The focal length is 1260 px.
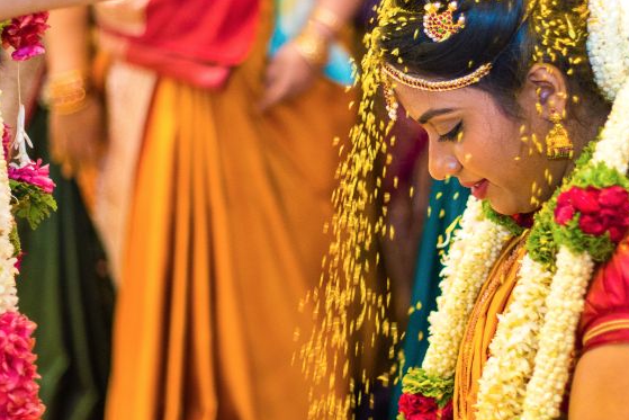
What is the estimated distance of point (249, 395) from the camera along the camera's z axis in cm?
406

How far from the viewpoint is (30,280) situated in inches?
177

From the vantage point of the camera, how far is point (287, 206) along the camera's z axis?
4.11 metres

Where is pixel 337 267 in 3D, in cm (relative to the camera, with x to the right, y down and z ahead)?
(8, 19, 425)

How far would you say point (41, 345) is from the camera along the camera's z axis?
14.7ft

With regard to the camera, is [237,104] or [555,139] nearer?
[555,139]

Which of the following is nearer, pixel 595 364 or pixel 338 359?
pixel 595 364

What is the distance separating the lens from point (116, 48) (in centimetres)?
408

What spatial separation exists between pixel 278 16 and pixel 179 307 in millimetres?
982

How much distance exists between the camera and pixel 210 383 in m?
4.04

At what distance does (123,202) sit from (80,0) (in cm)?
247

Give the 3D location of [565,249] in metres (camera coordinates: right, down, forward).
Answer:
(0.41, 0.06, 2.06)

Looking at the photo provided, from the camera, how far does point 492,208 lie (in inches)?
93.4

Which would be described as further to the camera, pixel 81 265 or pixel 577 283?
pixel 81 265

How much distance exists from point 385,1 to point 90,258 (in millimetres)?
2561

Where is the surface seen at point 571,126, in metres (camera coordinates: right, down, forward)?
(0.44, -0.14, 2.17)

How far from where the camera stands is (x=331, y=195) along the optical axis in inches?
164

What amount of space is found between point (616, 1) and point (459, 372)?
73cm

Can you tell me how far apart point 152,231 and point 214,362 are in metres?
0.46

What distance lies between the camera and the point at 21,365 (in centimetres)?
208

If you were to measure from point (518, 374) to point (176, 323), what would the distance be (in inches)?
82.0
